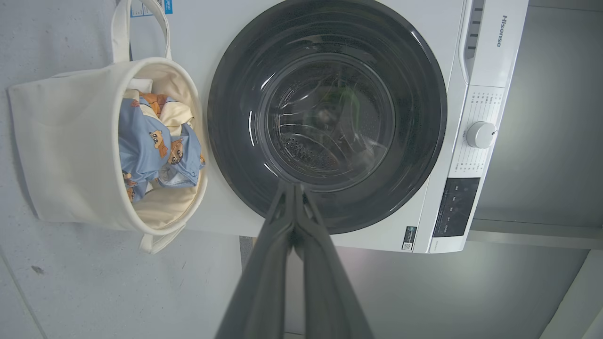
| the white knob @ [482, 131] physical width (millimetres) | 55 |
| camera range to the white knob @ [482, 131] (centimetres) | 45 |
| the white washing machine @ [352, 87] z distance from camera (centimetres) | 49 |
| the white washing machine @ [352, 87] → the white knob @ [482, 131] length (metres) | 0.27 |
